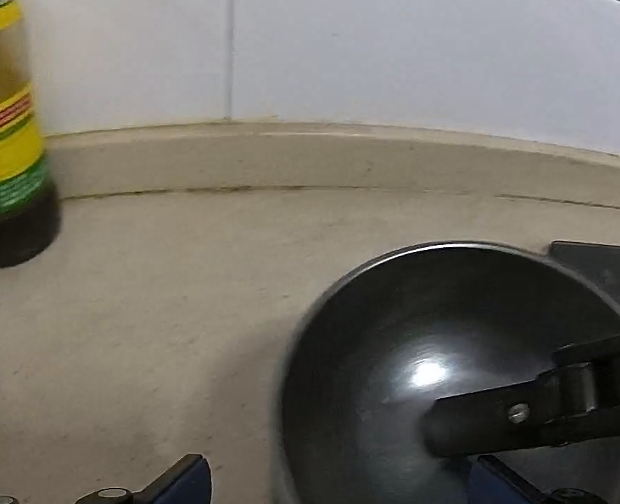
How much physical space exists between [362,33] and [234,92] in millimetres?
86

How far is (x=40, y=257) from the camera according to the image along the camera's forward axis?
0.287 meters

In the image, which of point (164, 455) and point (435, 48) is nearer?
point (164, 455)

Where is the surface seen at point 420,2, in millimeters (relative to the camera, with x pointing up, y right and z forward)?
(154, 63, 288)

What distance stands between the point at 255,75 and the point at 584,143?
0.249 meters

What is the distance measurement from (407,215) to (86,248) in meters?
0.203

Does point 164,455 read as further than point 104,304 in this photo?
No

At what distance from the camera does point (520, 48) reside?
0.310m

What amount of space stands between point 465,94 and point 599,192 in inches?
5.71

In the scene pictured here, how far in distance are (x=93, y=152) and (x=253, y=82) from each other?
0.109 m

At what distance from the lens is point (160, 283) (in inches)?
10.87

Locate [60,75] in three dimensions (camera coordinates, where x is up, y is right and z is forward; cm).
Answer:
(11.6, -15.5, 28.9)

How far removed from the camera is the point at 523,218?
1.154 feet

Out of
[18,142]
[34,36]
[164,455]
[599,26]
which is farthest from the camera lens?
[599,26]

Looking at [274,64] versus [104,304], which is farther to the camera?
[274,64]

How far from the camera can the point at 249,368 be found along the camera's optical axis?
23.7 centimetres

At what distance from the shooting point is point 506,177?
36.0cm

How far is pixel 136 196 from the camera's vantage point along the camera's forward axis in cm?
33.5

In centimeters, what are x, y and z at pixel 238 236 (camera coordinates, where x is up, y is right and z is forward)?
(0.9, -4.2, 30.8)

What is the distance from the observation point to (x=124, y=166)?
323 millimetres

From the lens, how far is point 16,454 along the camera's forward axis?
190 millimetres

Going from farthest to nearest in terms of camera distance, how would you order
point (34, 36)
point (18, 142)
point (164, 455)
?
point (34, 36)
point (18, 142)
point (164, 455)

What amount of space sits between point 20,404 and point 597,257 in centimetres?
35.6
